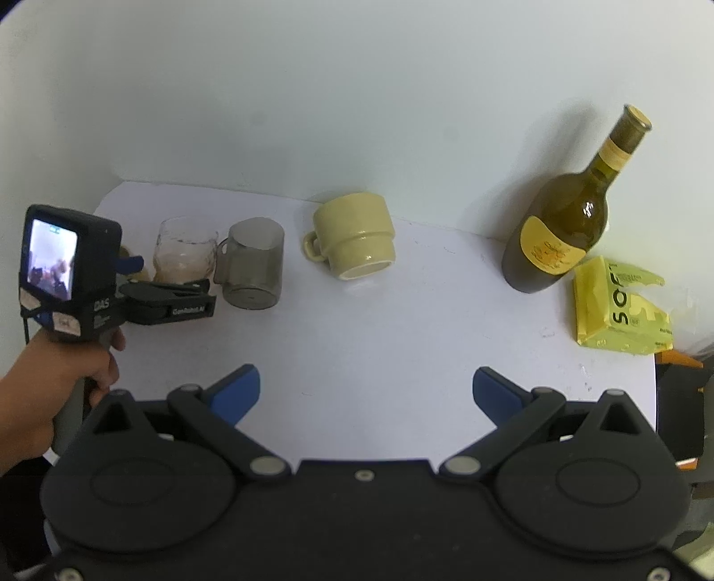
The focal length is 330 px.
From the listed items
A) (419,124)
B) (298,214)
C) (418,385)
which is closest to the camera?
(419,124)

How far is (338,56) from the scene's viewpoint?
0.245 meters

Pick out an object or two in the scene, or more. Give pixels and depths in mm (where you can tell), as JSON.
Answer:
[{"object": "white table", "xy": [402, 322], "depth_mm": 388}, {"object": "yellow packet", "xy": [620, 308], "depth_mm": 310}, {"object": "pale yellow mug", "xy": [357, 241], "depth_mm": 339}, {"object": "smoky grey glass mug", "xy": [252, 265]}, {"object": "green wine bottle", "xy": [562, 224], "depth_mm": 279}]

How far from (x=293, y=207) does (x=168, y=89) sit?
0.238 metres

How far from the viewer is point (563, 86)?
0.219 metres

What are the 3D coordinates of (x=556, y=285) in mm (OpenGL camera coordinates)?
(270, 19, -416)

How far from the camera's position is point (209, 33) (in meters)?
0.220

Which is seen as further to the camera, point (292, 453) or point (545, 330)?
point (545, 330)

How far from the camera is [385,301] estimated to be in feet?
1.309

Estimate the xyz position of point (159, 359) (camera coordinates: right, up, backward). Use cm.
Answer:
(-25.7, -7.6, -35.3)

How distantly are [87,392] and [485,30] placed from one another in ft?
1.417

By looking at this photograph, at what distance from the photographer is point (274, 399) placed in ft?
1.119

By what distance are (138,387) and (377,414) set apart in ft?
0.973

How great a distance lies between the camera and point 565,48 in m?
0.185

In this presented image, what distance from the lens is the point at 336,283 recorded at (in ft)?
1.332

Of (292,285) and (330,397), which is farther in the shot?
(292,285)

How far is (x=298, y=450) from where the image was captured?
0.317 m
